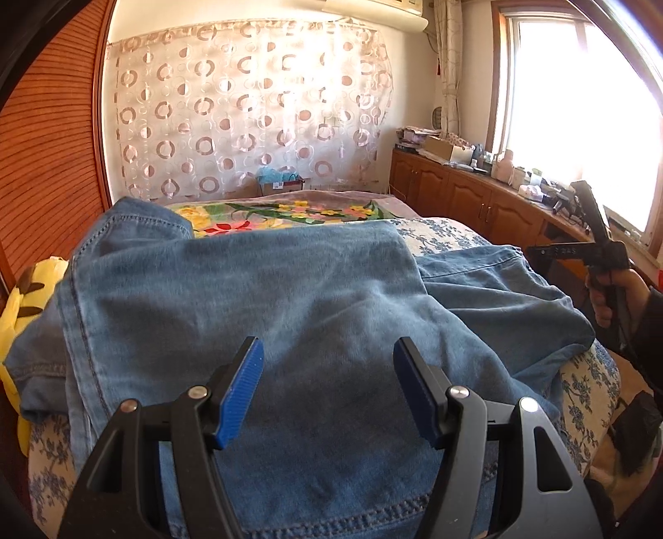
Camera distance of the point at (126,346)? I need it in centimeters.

Maybe 12 centimeters.

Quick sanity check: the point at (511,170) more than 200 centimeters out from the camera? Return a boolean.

False

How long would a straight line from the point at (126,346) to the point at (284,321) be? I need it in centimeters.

approx 11 centimeters

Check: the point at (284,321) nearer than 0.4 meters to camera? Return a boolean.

True

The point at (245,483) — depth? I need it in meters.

Somewhere near 0.10 meters.

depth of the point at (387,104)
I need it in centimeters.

That's 177 centimeters.

